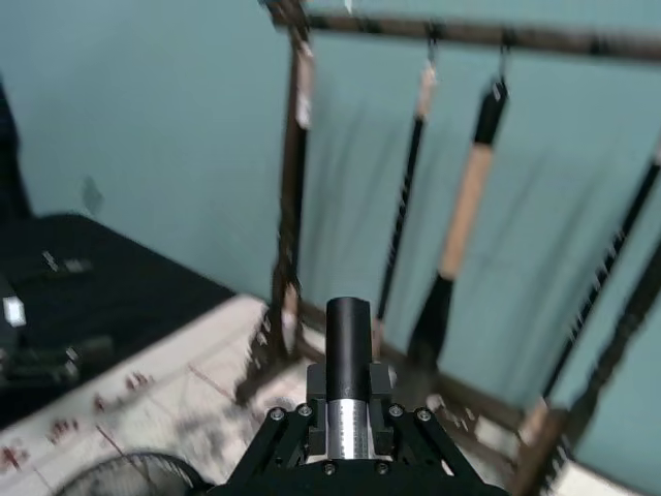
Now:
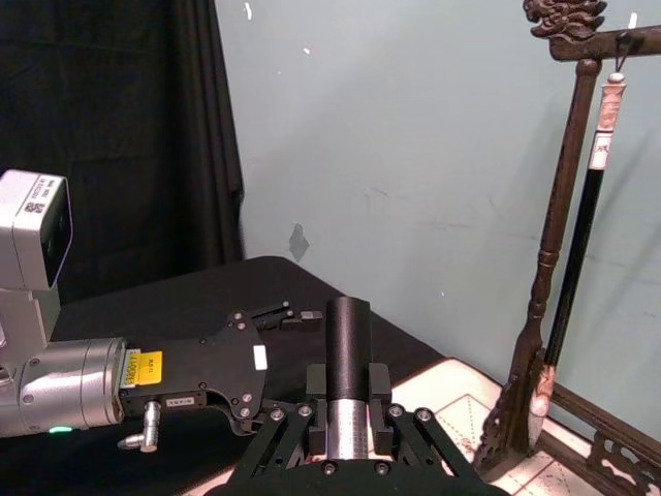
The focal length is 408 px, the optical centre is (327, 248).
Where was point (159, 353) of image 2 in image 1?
out of view
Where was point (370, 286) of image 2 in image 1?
[166, 236]
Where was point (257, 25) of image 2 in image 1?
out of view
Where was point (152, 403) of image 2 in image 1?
out of view
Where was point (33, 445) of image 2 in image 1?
out of view
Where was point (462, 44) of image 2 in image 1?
out of view
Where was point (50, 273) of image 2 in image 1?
out of view
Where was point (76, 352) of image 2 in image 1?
out of view
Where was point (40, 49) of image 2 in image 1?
out of view
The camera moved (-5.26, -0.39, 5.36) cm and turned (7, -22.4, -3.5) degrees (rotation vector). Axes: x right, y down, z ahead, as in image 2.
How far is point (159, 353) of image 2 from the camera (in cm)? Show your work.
Same point in image 1: out of view, so can't triangulate
Estimated depth ~ 28.6 cm
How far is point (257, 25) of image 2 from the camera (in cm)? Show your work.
Same point in image 1: out of view, so can't triangulate
Estimated depth ~ 70.8 cm
